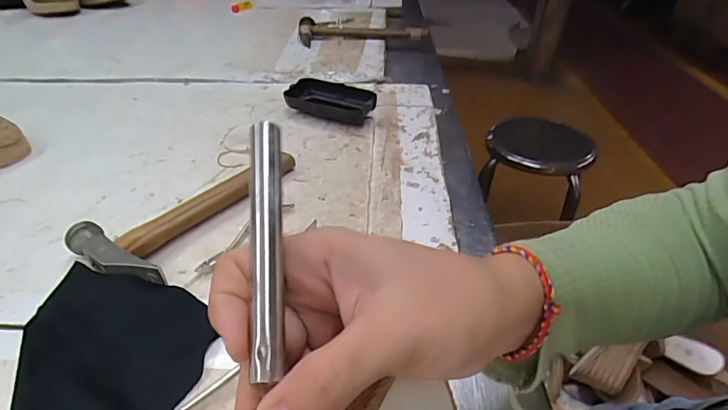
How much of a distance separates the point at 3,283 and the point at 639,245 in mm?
430

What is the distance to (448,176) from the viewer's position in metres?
0.475

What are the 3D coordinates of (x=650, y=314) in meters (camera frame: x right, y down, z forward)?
(0.155, 0.059, 0.244)

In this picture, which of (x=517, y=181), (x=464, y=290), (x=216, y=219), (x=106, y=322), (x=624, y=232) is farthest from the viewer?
(x=517, y=181)

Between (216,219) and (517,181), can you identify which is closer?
(216,219)

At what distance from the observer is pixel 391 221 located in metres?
0.391

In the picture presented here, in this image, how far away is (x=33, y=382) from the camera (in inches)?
9.78

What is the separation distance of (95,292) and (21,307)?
0.185 ft

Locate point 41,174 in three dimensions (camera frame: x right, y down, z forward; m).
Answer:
(-0.333, -0.031, 0.463)

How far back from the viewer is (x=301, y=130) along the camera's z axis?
53.2cm

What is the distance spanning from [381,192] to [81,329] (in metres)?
0.261

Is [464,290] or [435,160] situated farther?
[435,160]

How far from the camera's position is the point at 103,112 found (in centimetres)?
57.1

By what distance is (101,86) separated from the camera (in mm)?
634

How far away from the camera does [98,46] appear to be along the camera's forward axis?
887 millimetres

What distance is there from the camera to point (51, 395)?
0.245 m

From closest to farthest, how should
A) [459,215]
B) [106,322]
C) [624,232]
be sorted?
[624,232], [106,322], [459,215]

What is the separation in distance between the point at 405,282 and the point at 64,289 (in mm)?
269

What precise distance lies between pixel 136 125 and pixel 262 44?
297 millimetres

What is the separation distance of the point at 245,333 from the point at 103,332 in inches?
7.36

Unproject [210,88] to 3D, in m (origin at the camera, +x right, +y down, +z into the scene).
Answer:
(-0.209, -0.158, 0.619)

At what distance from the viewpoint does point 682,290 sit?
0.251m

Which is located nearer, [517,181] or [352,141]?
[352,141]
